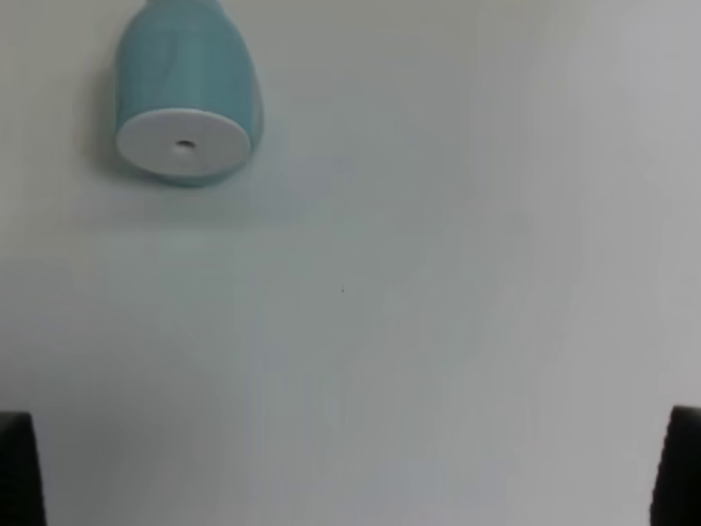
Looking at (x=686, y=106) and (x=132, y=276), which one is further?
(x=686, y=106)

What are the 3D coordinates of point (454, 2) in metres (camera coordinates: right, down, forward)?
(0.060, -0.151, 0.482)

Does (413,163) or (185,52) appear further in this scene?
(413,163)

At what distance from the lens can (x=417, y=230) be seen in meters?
0.425

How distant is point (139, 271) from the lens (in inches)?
15.96

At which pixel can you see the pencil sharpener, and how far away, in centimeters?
[185, 80], 34.5 centimeters

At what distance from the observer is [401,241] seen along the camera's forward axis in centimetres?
42.2

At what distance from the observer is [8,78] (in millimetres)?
442

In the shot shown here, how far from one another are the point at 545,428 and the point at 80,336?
0.223m

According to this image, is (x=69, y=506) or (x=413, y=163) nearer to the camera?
(x=69, y=506)

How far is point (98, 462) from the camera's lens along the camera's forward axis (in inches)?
14.57

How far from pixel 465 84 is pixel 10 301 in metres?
0.263

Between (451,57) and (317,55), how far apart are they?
2.97 inches

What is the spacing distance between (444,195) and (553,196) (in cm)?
5.7

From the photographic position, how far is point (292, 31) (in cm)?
46.6

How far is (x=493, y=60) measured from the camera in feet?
1.535

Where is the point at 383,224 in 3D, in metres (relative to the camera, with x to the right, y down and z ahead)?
(0.017, -0.020, 0.424)

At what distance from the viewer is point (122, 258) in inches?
16.04
